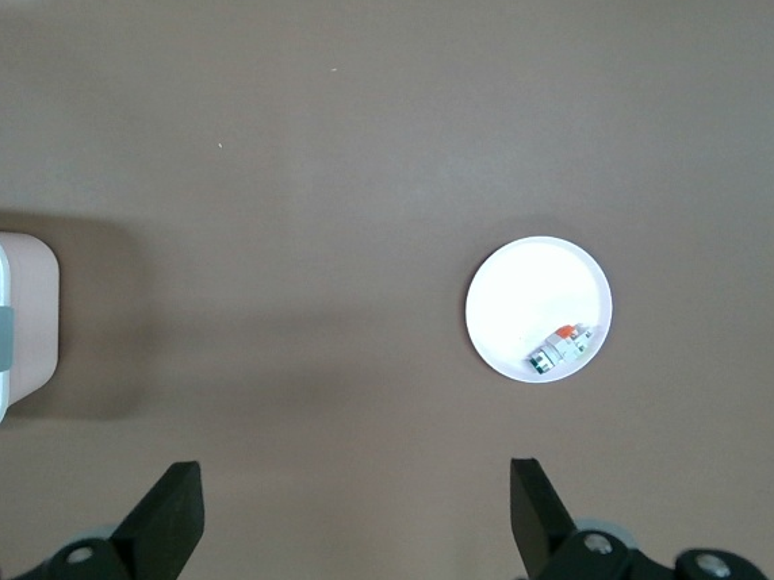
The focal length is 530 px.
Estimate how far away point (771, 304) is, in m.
0.674
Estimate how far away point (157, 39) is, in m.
0.627
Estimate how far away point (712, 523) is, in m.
0.699
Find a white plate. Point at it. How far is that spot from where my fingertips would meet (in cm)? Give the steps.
Where the fingertips would meet: at (357, 469), depth: about 16.4 cm
White plate: at (540, 284), depth: about 66.0 cm
Ahead = object depth - fingertip depth = 66.0 - 16.4 = 49.6 cm
Right of the fingertips: about 19.9 cm
Down from the fingertips: about -5.3 cm
Distance = sqrt(ahead^2 + right^2 + down^2) = sqrt(49.6^2 + 19.9^2 + (-5.3)^2) = 53.7 cm
